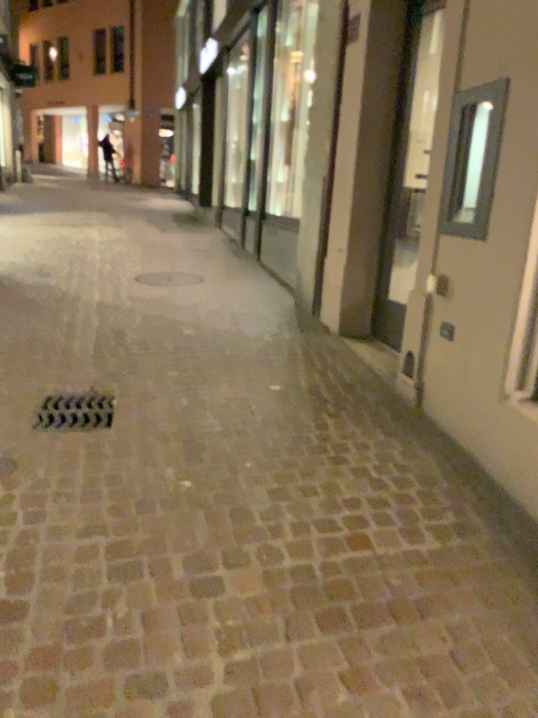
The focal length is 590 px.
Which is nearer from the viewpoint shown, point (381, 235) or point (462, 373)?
point (462, 373)

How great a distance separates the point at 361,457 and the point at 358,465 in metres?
0.08

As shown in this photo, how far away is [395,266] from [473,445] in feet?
7.00

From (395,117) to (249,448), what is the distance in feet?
9.08

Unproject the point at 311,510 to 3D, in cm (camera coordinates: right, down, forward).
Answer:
(16, 60, 220)

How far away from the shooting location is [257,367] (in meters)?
3.61

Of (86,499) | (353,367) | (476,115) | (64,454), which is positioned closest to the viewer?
(86,499)

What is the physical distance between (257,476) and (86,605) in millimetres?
880

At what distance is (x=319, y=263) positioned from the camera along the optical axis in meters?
4.87

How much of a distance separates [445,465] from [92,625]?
158 centimetres

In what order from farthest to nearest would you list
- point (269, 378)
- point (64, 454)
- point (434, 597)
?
point (269, 378) → point (64, 454) → point (434, 597)

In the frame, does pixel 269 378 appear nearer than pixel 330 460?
No

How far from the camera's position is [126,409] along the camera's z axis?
298 cm

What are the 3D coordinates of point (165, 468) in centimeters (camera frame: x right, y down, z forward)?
(-43, 49, 244)

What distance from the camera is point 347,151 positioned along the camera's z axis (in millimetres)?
4188

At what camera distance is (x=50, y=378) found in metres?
3.33

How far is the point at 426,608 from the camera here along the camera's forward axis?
176cm

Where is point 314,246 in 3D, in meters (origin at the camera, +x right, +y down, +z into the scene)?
(0.39, -0.88, 4.95)

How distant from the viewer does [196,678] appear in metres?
1.49

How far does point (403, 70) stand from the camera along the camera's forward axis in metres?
4.08

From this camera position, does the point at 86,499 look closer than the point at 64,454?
Yes

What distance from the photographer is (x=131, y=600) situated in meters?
1.74

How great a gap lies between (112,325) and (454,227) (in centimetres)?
253
